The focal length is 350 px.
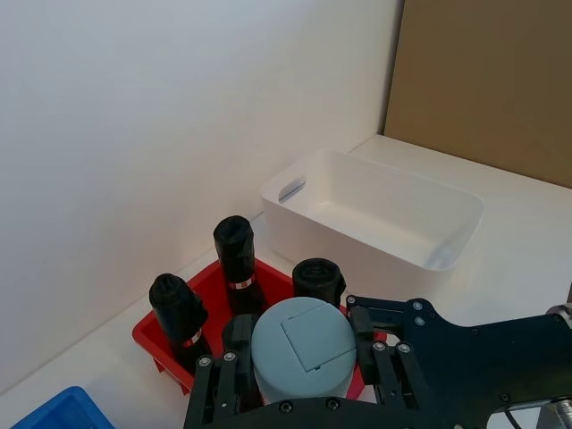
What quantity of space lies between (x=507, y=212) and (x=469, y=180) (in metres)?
0.125

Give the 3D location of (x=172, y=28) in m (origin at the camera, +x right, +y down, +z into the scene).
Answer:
(-0.135, -0.213, 0.411)

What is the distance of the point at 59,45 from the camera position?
331mm

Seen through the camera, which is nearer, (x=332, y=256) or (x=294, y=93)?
(x=332, y=256)

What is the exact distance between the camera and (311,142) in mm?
739

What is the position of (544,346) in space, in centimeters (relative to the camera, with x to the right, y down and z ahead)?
(14.4, 7.7, 19.6)

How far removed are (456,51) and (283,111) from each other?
0.439 meters

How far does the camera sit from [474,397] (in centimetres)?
18.3

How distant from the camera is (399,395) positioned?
0.473 feet

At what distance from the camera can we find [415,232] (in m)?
0.615

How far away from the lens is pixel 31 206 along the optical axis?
1.193 ft

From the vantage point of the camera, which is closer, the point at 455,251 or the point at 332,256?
the point at 332,256

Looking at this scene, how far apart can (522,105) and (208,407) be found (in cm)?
84.7

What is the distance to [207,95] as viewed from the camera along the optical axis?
0.487m

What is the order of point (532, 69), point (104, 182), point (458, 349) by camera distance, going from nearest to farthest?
1. point (458, 349)
2. point (104, 182)
3. point (532, 69)

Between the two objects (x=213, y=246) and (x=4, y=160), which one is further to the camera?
(x=213, y=246)

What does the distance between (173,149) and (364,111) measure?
21.63 inches

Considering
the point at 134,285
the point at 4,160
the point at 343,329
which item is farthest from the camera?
the point at 134,285

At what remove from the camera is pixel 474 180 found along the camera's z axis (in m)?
0.781

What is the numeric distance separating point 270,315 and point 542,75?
794 millimetres

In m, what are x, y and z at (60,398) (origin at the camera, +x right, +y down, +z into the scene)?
(-0.222, 0.185, 0.341)

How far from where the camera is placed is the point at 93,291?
463 mm

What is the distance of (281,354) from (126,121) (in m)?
0.351
